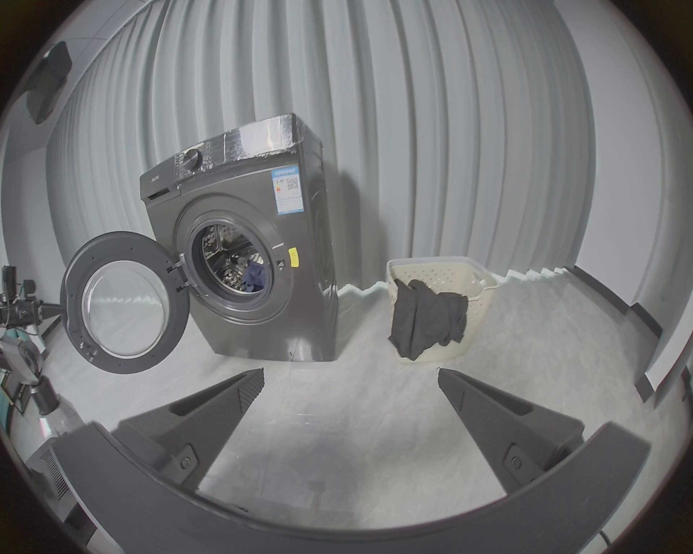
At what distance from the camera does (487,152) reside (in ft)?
2.598

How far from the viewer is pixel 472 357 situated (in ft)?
2.229

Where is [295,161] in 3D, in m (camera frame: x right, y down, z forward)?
(-0.118, -0.266, 0.386)

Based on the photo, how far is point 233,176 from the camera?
0.397 metres

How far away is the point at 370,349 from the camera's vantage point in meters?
0.796

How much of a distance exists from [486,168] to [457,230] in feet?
1.376

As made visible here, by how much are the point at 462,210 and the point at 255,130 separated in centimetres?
106.8

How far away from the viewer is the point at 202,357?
0.763 m

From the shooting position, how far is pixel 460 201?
36.63 inches

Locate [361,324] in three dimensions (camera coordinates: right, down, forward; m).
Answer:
(0.074, 0.248, 0.946)

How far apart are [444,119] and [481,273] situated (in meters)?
0.791

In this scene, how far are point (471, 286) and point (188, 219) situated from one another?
1069mm

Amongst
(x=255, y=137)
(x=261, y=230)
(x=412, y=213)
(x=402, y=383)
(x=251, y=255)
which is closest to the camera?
(x=255, y=137)

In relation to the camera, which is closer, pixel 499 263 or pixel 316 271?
pixel 316 271

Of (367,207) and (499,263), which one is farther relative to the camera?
(499,263)

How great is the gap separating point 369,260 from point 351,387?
698 mm

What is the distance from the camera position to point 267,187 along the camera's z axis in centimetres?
41.5

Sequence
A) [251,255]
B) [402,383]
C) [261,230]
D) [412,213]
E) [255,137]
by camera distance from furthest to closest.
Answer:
[412,213] → [251,255] → [402,383] → [261,230] → [255,137]

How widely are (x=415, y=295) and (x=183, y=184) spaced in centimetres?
74.2

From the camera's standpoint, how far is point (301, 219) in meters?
0.456

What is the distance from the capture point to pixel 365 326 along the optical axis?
925mm

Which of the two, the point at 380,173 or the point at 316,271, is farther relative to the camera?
the point at 380,173

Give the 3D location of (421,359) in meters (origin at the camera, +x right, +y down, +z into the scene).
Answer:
(0.300, 0.337, 0.687)
